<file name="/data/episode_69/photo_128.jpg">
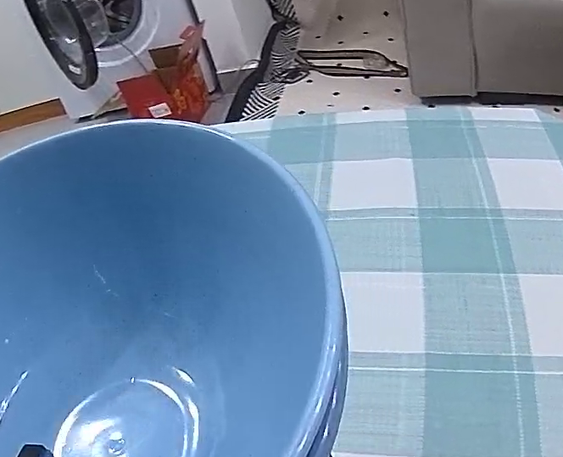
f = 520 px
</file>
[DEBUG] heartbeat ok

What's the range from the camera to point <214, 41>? 170.1 cm.
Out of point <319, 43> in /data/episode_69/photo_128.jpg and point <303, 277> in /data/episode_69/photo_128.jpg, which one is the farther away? Point <319, 43> in /data/episode_69/photo_128.jpg.
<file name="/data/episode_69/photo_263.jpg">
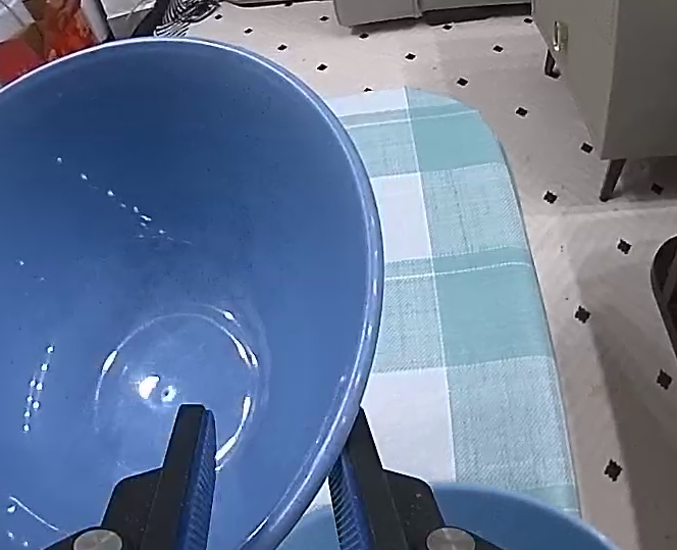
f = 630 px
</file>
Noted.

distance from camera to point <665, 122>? 78.4 cm.
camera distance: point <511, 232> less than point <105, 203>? Nope.
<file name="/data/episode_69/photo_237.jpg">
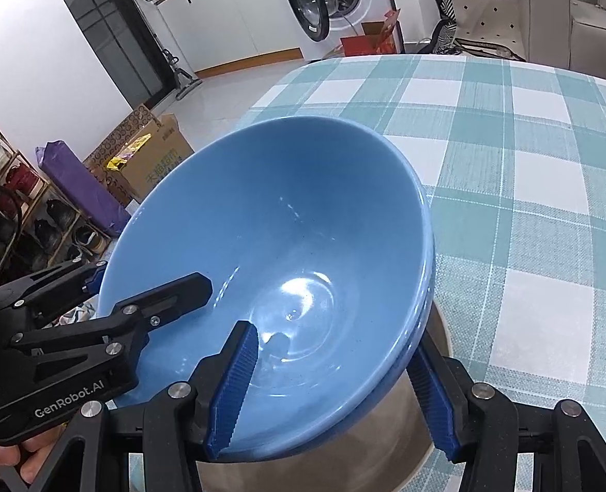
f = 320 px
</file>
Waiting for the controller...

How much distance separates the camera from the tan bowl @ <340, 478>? 15.0 cm.
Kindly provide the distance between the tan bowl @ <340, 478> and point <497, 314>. 15.0 cm.
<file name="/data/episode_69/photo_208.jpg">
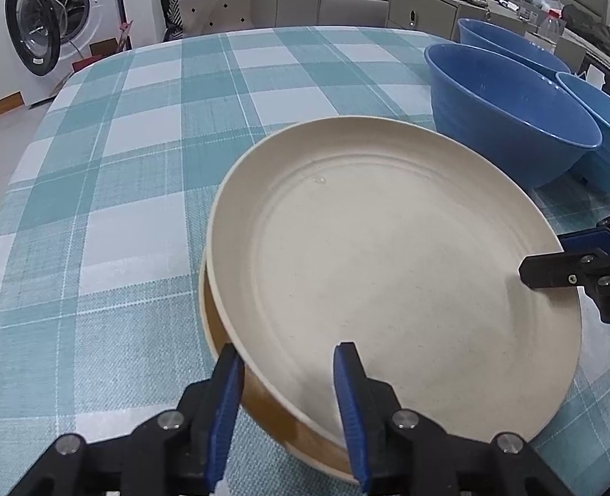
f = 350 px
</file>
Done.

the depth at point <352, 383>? 9.5 cm.
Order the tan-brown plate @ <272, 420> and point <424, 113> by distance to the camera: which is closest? The tan-brown plate @ <272, 420>.
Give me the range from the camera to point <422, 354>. 15.3 cm.
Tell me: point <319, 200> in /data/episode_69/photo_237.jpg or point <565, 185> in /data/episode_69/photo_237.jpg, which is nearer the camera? Point <319, 200> in /data/episode_69/photo_237.jpg.
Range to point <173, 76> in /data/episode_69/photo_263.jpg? 17.0 cm.
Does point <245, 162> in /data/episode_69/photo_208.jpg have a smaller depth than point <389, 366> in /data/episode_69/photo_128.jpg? Yep.
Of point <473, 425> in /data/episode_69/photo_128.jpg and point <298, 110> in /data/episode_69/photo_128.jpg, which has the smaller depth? Point <473, 425> in /data/episode_69/photo_128.jpg.
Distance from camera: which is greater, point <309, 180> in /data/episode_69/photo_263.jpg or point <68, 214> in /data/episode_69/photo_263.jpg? Point <68, 214> in /data/episode_69/photo_263.jpg.
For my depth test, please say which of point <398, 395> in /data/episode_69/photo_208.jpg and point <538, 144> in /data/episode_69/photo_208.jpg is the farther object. Point <538, 144> in /data/episode_69/photo_208.jpg.
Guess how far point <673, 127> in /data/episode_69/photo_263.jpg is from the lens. 78.8 cm.
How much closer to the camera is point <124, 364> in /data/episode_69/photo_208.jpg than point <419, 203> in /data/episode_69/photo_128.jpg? 27.7 cm.
